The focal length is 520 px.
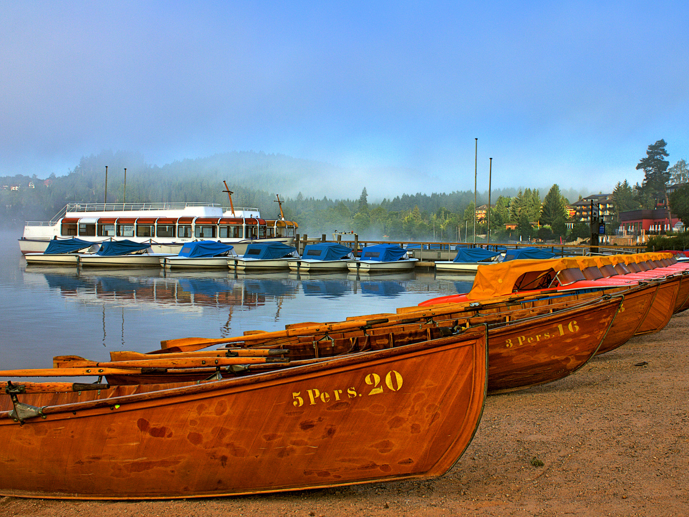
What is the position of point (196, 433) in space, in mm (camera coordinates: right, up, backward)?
(-1256, -1489, -4460)

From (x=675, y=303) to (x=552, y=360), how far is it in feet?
22.3

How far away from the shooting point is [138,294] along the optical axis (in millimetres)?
27610

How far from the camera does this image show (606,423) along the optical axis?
633 cm

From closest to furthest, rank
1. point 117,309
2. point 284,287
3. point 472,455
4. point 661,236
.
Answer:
point 472,455 → point 117,309 → point 284,287 → point 661,236

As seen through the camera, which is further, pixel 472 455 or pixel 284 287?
pixel 284 287

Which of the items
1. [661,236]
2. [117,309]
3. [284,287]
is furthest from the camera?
[661,236]

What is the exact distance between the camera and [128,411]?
4.43 meters

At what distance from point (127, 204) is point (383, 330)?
2223 inches

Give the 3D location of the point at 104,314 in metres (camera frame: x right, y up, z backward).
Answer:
(-9.31, -2.19, -20.45)

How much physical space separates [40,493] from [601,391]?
7.24 meters

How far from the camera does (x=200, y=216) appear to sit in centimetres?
5196

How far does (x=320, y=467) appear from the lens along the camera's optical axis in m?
4.57

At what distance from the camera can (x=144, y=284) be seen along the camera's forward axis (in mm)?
33120

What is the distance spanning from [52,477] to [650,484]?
212 inches

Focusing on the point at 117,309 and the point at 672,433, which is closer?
the point at 672,433

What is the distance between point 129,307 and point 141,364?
59.8 feet

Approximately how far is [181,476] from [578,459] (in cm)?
390

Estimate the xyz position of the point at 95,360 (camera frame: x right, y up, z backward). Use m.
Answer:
(-6.04, -2.47, -12.80)

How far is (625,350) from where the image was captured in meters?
10.7

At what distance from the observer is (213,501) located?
15.3ft

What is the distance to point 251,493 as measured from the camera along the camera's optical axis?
4.63 meters

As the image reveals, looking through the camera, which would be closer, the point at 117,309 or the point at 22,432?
the point at 22,432
